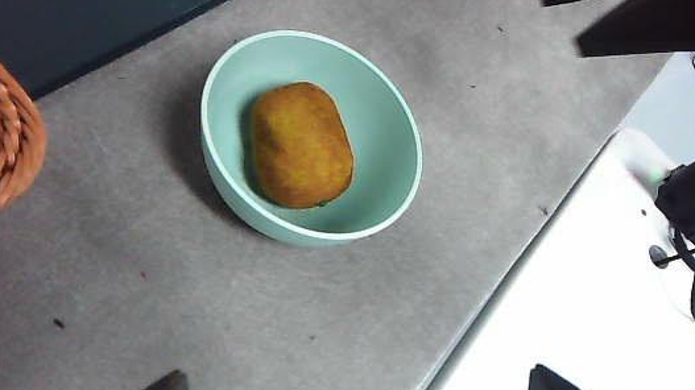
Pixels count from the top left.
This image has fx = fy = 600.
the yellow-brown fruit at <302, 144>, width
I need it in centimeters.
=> Around 5.2 centimeters, I'd say.
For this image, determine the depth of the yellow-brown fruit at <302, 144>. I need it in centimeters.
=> It's roughly 31.3 centimeters from the lens.
